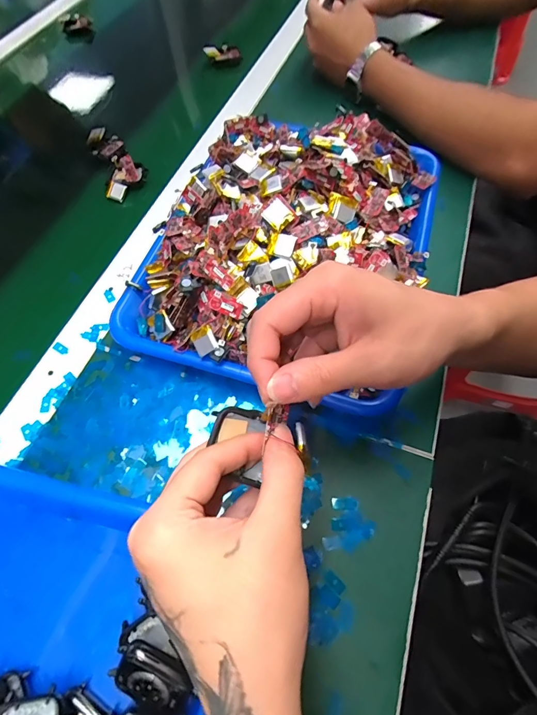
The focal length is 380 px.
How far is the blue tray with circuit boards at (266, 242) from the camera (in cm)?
36.3
